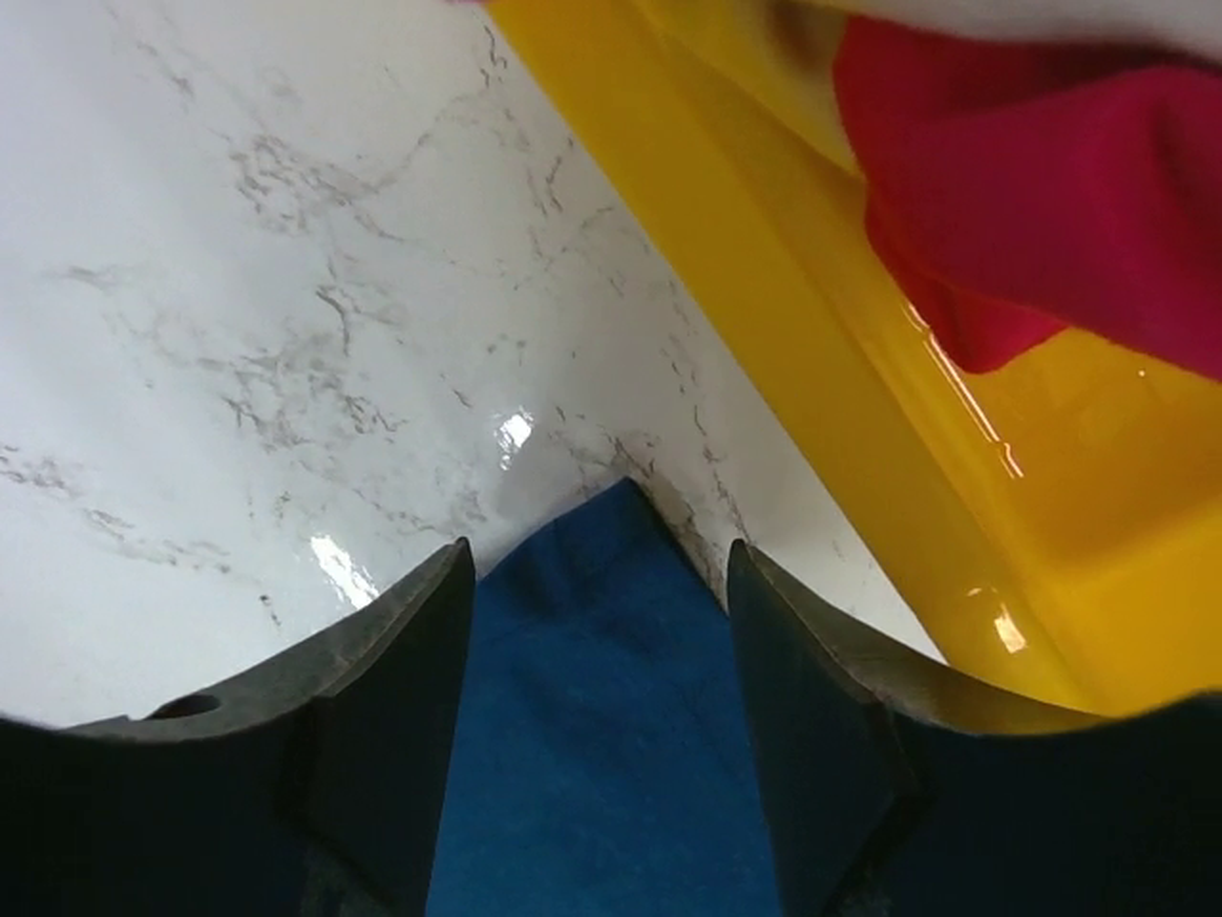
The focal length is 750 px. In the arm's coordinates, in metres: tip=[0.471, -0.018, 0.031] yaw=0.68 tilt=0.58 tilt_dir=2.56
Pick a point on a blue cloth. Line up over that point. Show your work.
Blue cloth: at (600, 793)
Spot straight below the gripper: (610, 538)
Offset right in the image ≈ -0.003 m
Offset up in the image ≈ -0.072 m
Image right, in the arm's axes = (cos(yaw), sin(yaw)) = (cos(0.68), sin(0.68)) = (0.778, 0.629)
Image up, in the arm's axes = (-sin(yaw), cos(yaw)) = (-0.629, 0.778)
Move = offset right × image right + offset up × image up = -0.003 × (0.778, 0.629) + (-0.072) × (-0.629, 0.778) = (0.043, -0.058) m
Goal = tip + move = (0.471, -0.018) + (0.043, -0.058) = (0.514, -0.076) m
Length of the move = √(0.043² + (-0.058)²) = 0.072 m
Lined up to begin with (within 0.02 m)? 0.072 ≥ 0.02, so no
